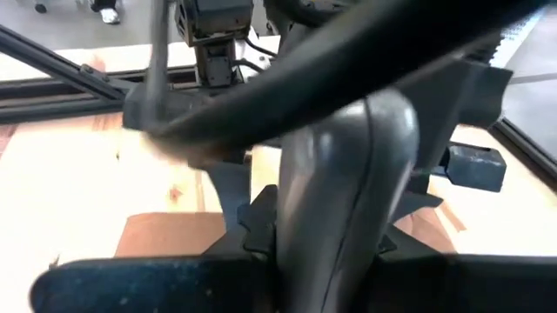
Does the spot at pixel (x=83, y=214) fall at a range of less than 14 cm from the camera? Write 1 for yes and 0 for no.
0

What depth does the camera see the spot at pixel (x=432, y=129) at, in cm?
About 9.5 cm.

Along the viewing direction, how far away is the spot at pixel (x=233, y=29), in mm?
About 346 mm.

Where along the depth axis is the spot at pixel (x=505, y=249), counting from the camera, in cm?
About 27.8 cm.

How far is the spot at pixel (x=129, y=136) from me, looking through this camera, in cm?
About 36.1 cm.

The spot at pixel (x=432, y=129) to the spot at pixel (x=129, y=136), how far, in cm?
About 36.0 cm.

